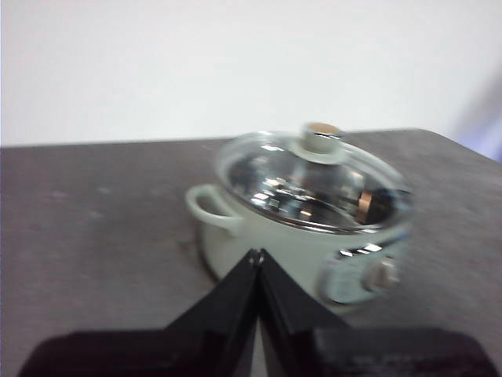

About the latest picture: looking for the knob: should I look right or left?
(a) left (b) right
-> b
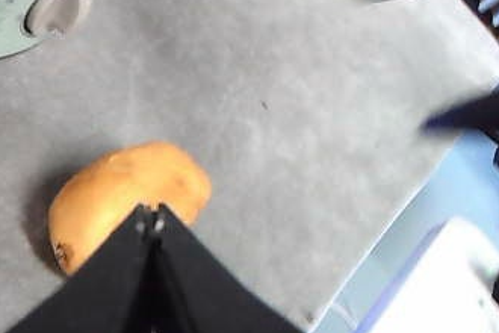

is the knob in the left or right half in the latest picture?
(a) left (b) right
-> a
